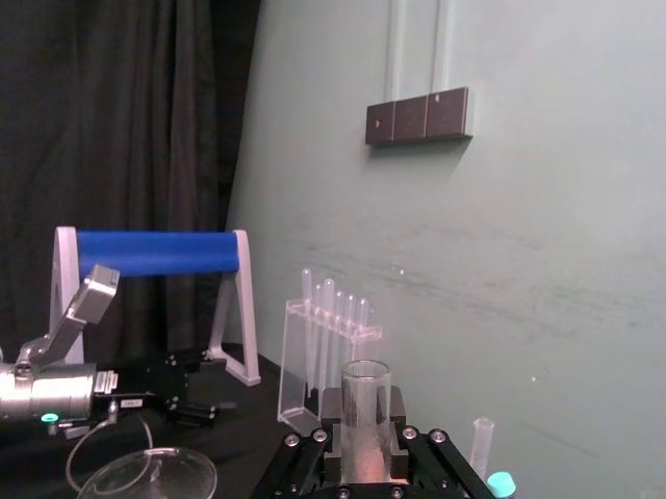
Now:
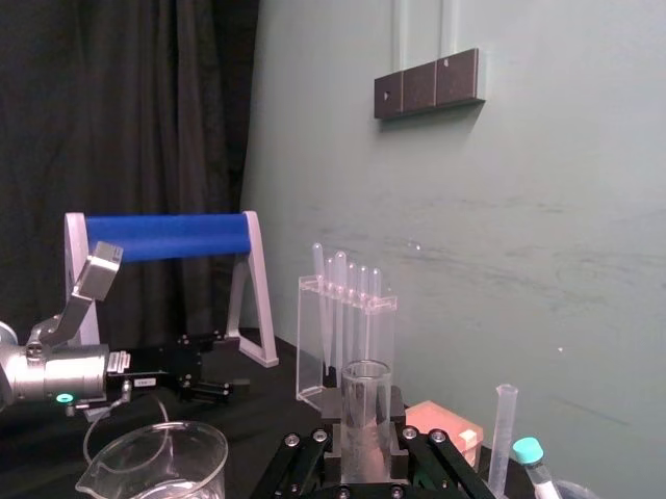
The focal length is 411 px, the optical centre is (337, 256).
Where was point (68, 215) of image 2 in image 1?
[59, 229]
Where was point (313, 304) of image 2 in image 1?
[300, 327]
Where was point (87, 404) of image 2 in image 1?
[70, 423]
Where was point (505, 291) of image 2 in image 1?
[483, 320]
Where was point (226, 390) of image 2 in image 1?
[212, 413]
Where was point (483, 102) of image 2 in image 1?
[470, 138]
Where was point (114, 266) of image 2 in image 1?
[112, 291]
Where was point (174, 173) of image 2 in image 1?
[163, 184]
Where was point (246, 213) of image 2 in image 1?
[236, 232]
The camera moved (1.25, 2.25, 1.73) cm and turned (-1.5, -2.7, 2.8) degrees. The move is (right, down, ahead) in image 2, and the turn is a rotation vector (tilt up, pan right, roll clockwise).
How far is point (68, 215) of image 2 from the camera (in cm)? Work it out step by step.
Same point in image 1: (59, 229)
Lens distortion: small
With the camera's turn undone = (59, 229) rotated by (1.5, 2.7, -2.8) degrees = (85, 232)
Parallax in x = 85 - 68 = 17 px
Pixels from centre = 85 - 337 = -252 px
Depth = (focal length · move right - pixels from centre · move ahead) / parallax = (411 · 1.25 - (-252) · 1.73) / 17 = (513.75 - (-435.96)) / 17 = 949.71 / 17 = 55.9 cm
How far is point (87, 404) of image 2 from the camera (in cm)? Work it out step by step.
Same point in image 1: (70, 423)
Lens distortion: small
With the camera's turn undone = (70, 423) rotated by (1.5, 2.7, -2.8) degrees = (107, 418)
Parallax in x = 107 - 87 = 20 px
Pixels from centre = 107 - 337 = -230 px
Depth = (focal length · move right - pixels from centre · move ahead) / parallax = (411 · 1.25 - (-230) · 1.73) / 20 = (513.75 - (-397.9)) / 20 = 911.65 / 20 = 45.6 cm
